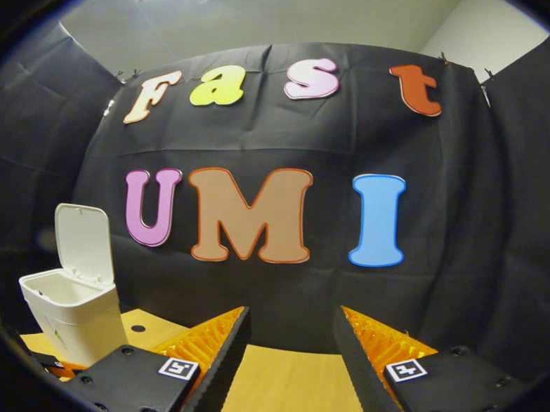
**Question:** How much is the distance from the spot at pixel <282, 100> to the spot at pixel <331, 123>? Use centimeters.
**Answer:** 20.4 centimeters.

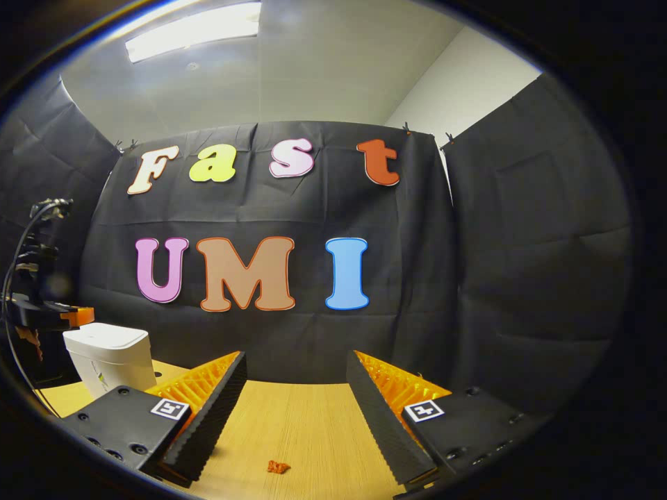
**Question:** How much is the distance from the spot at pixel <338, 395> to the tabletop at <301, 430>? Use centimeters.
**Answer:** 25.6 centimeters.

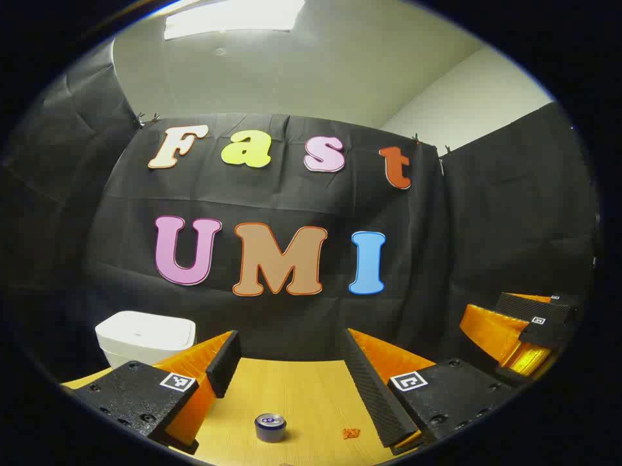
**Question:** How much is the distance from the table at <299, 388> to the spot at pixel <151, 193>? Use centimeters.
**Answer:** 103.2 centimeters.

